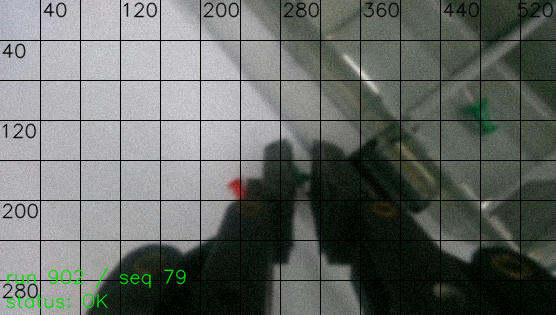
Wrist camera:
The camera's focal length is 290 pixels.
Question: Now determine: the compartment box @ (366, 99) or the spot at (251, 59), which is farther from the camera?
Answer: The spot at (251, 59)

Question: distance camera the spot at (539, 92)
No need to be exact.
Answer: Approx. 11 cm

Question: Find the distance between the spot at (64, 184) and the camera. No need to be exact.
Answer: Approx. 13 cm

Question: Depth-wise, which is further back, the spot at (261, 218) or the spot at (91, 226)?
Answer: The spot at (91, 226)

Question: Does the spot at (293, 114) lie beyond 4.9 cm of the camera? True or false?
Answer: True

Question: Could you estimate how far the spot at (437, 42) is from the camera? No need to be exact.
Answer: Approx. 12 cm

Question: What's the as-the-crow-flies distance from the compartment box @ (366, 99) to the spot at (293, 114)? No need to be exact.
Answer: Approx. 5 cm

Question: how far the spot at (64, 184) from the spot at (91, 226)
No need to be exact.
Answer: Approx. 2 cm

